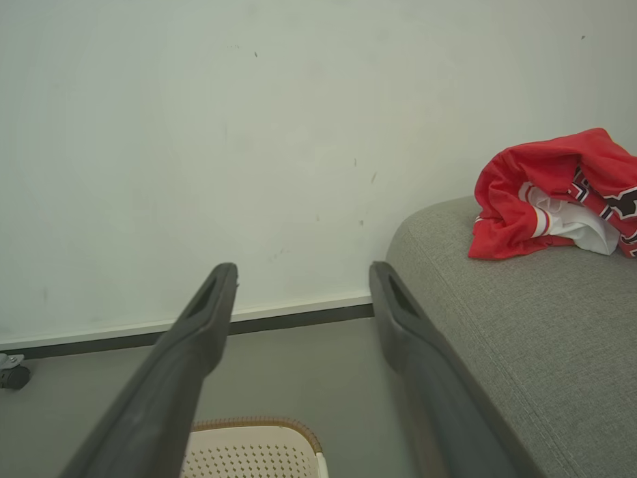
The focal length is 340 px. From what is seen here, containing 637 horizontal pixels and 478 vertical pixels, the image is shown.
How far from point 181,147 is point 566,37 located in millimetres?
679

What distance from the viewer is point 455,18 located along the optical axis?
1.768 ft

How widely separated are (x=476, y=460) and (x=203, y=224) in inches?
26.92

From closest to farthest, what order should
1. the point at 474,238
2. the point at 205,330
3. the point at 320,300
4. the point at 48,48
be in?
the point at 205,330 < the point at 474,238 < the point at 48,48 < the point at 320,300

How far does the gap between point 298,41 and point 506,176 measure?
1.282 ft

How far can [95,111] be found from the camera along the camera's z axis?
58.9 cm

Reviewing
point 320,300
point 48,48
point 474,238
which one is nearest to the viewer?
point 474,238

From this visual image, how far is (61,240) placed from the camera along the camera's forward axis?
0.688 meters

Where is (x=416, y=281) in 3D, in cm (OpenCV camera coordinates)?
(12.8, 5.6, 43.2)

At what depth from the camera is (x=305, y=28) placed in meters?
0.544

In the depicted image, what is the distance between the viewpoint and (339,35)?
1.803 feet

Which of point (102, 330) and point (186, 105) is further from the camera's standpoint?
point (102, 330)

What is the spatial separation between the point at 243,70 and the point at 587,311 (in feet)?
1.876

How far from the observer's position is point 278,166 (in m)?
0.635

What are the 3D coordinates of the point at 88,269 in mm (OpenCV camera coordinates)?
(-507, 66, 717)

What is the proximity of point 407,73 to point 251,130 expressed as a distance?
282mm

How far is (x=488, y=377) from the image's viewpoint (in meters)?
0.275

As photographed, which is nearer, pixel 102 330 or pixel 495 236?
pixel 495 236

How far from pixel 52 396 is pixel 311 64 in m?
0.881

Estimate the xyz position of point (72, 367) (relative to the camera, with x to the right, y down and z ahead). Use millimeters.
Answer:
(-601, 314, 771)

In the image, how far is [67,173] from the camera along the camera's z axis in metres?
0.631

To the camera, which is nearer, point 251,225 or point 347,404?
point 347,404

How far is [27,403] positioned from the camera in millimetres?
688
